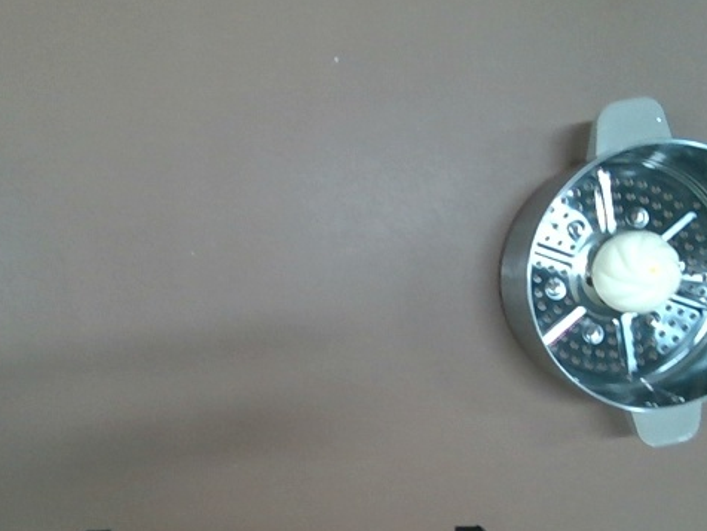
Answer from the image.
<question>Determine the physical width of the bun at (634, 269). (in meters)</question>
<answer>Best guess: 0.076 m.</answer>
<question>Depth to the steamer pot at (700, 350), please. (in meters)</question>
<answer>Depth: 0.568 m.</answer>
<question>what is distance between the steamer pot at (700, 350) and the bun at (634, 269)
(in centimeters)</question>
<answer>It's about 12.2 cm.</answer>
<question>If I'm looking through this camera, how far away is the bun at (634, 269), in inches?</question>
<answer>I'd say 20.8 in.</answer>
